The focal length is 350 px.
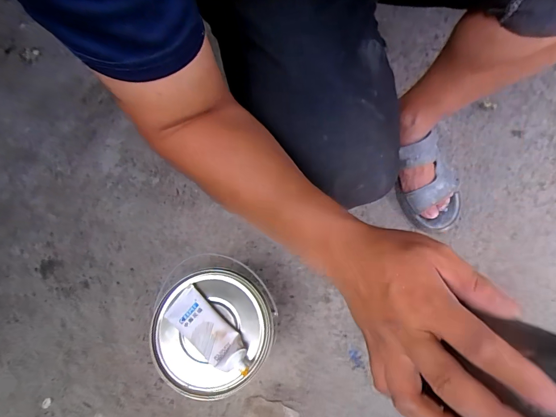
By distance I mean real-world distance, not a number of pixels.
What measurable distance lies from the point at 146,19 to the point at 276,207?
167mm

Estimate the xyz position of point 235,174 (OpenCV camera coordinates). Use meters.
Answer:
(-0.038, -0.030, 0.305)

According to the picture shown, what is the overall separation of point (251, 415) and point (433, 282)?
46.9 centimetres

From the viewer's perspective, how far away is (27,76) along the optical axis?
0.820 metres

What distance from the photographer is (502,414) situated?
7.25 inches

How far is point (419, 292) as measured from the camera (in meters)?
0.218

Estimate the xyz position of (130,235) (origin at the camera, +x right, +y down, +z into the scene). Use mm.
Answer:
(-291, 54, 683)

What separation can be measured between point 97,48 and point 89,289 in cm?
52.5

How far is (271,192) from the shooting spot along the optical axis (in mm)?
296

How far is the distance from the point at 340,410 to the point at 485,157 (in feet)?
1.812

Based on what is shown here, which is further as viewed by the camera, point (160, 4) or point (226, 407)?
point (226, 407)

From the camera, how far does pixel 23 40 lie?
882 millimetres

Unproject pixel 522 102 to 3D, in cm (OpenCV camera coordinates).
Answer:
(52.3, -22.8, 74.1)

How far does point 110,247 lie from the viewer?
0.670m

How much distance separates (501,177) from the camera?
2.248ft

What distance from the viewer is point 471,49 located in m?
0.432

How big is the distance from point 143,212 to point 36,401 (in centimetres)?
35.7

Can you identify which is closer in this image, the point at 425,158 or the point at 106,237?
the point at 425,158

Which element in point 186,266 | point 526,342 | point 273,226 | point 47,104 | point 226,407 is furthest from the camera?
point 47,104

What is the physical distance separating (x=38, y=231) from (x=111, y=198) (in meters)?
0.157

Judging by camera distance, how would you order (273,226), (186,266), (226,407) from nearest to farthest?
1. (273,226)
2. (226,407)
3. (186,266)

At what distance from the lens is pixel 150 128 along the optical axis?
313mm

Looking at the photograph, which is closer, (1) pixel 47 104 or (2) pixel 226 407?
(2) pixel 226 407
